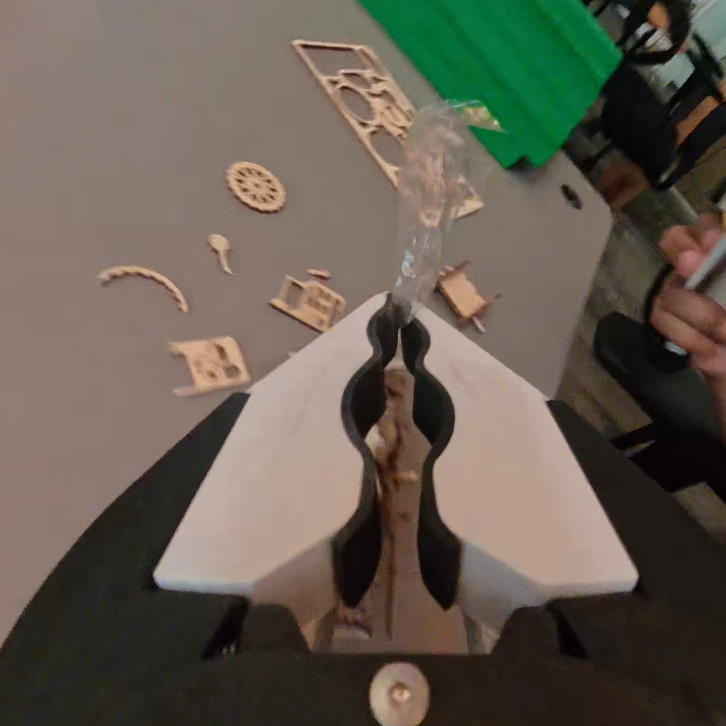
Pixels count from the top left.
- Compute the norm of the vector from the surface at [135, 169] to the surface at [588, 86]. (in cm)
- 35.0 cm or so.
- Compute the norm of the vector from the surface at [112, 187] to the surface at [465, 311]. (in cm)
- 20.3 cm or so.
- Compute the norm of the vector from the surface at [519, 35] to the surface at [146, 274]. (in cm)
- 36.1 cm or so.
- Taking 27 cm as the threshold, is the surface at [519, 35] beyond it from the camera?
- Yep
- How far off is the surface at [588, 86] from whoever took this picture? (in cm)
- The depth is 39.2 cm.
